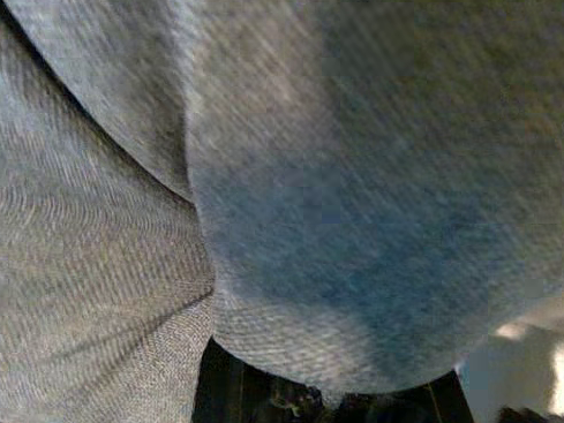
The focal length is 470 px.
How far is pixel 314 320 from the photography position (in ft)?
0.197

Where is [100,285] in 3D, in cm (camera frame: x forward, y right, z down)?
(8.3, -3.3, 1.3)

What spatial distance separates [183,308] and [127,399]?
0.089ft

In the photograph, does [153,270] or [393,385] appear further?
[153,270]

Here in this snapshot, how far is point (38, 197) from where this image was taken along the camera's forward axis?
0.071 meters

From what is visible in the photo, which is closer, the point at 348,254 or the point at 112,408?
the point at 348,254

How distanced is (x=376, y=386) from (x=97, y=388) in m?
0.064

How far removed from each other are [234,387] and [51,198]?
0.132ft

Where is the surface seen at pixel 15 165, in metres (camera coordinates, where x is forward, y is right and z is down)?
(0.067, -0.039, -0.007)

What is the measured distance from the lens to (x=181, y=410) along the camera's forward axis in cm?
10.0

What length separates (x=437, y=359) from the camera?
6.2cm

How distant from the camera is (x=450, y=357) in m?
0.063

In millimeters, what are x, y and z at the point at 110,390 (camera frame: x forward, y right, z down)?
(99, -37, 38)

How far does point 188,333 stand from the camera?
9.4 cm

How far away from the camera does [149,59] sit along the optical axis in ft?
0.175

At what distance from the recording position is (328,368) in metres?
0.062

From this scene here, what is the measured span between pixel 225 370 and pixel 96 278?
3.2 cm

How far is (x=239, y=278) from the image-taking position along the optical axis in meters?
0.062

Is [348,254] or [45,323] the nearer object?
[348,254]

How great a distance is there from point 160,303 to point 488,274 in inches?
2.36
